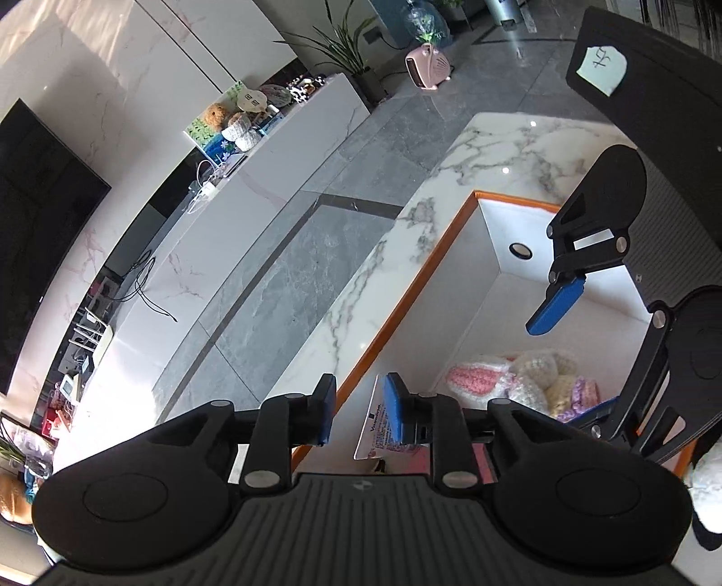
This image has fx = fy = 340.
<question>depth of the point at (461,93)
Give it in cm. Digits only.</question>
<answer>138.0</answer>
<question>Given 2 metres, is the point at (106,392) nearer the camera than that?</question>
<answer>Yes.</answer>
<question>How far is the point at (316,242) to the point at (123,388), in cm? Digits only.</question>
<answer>116.1</answer>
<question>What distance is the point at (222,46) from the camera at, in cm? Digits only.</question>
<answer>124.3</answer>
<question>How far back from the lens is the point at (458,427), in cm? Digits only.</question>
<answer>8.1</answer>
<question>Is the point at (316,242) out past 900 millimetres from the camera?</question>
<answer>Yes.</answer>
